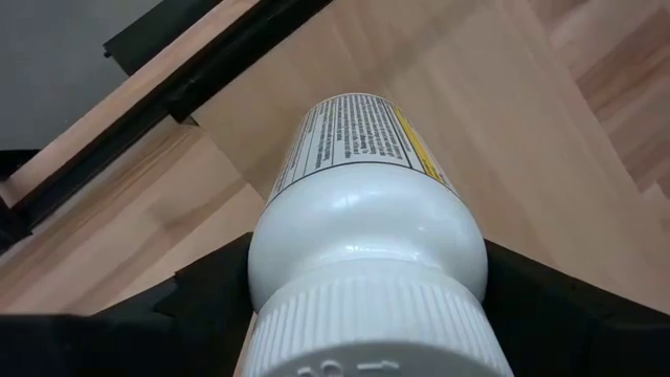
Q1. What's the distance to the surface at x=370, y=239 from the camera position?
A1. 7.5 centimeters

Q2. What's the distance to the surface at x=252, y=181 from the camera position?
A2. 19.1 centimeters

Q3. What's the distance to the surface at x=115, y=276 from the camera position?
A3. 32.9 centimeters

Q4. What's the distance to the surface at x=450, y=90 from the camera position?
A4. 20.1 centimeters

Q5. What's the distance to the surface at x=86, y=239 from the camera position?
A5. 32.2 centimeters

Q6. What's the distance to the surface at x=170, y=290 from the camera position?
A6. 6.7 centimeters

